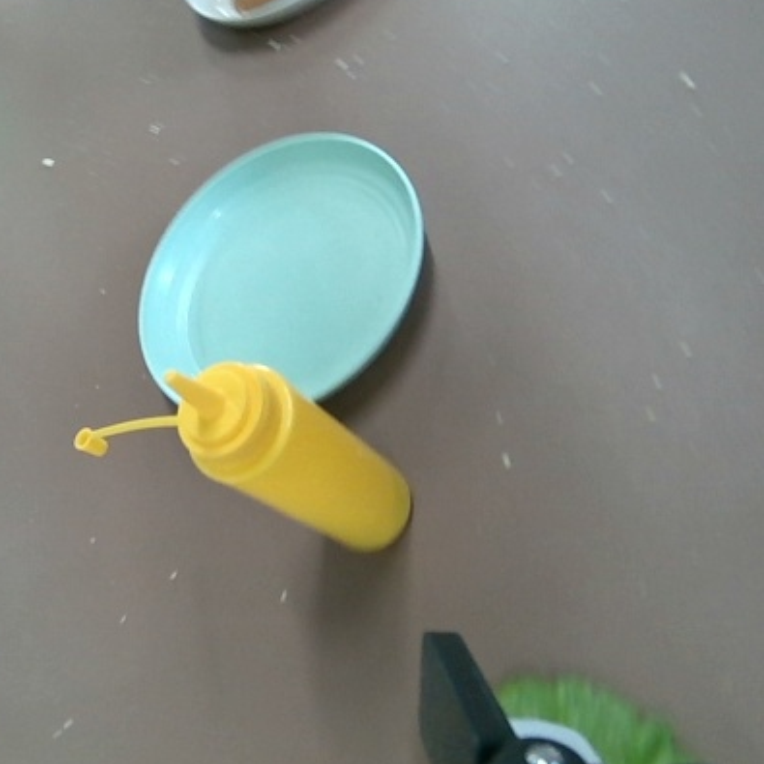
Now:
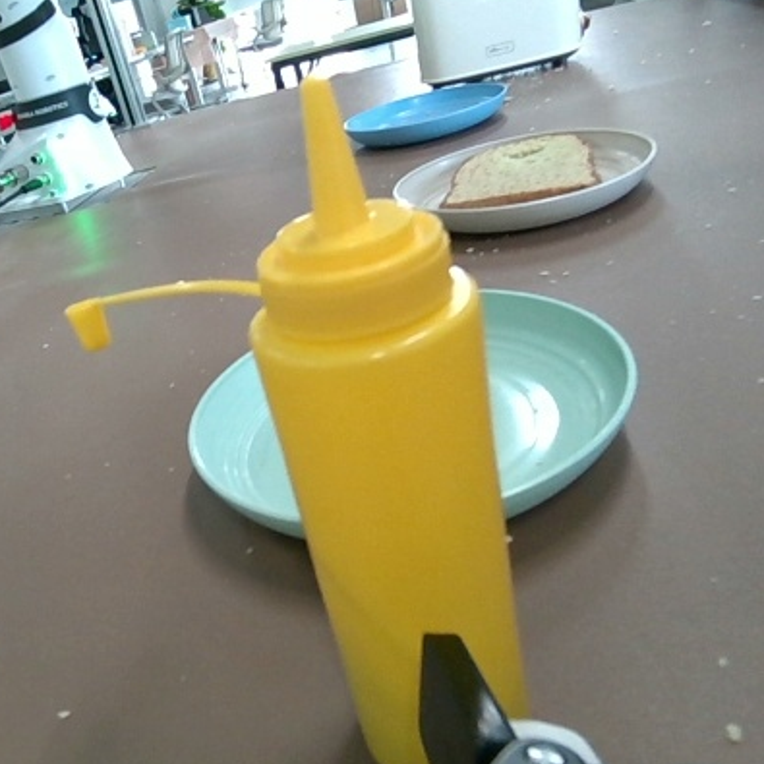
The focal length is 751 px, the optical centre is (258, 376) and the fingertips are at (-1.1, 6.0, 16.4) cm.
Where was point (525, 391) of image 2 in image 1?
[356, 225]
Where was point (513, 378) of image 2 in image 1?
[345, 212]
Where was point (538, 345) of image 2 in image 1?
[353, 174]
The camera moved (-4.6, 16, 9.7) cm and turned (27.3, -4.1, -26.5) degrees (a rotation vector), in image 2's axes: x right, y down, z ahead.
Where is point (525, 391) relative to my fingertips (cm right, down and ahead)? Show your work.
Match in image 1: (356, 225)
Lens distortion: small
Without the rotation = (356, 225) rotated by (-27.3, 4.1, 26.5) degrees = (389, 655)
Parallax in y = 655 - 391 = 264 px
Pixels from centre = 655 - 376 = 279 px
Depth = (focal length * move down - pixels from centre * move ahead) / parallax = (751 * 16 - 279 * 9.7) / 264 = (12016 - 2706.3) / 264 = 9309.7 / 264 = 35.3 cm
Right of the camera = (x - centre x) * depth / focal length = (525 - 258) * 35.3 / 751 = 12.6 cm
Down from the camera = (y - centre y) * depth / focal length = (391 - 376) * 35.3 / 751 = 0.7 cm
Offset = (right, down, depth) - fingertips = (12.6, 0.7, 35.3) - (-1.1, 6.0, 16.4) = (13.7, -5.3, 18.9) cm
Between the fingers? no
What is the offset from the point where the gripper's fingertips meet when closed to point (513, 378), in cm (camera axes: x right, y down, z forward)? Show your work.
Match in image 1: (345, 212)
Lens distortion: small
Without the rotation = (345, 212) rotated by (-27.3, 4.1, 26.5) degrees = (384, 637)
Parallax in y = 637 - 378 = 259 px
Pixels from centre = 637 - 376 = 261 px
Depth = (focal length * move down - pixels from centre * move ahead) / parallax = (751 * 16 - 261 * 9.7) / 259 = (12016 - 2531.7) / 259 = 9484.3 / 259 = 36.6 cm
Right of the camera = (x - centre x) * depth / focal length = (513 - 258) * 36.6 / 751 = 12.4 cm
Down from the camera = (y - centre y) * depth / focal length = (378 - 376) * 36.6 / 751 = 0.1 cm
Offset = (right, down, depth) - fingertips = (12.4, 0.1, 36.6) - (-1.1, 6.0, 16.4) = (13.5, -5.9, 20.2) cm
Between the fingers? no
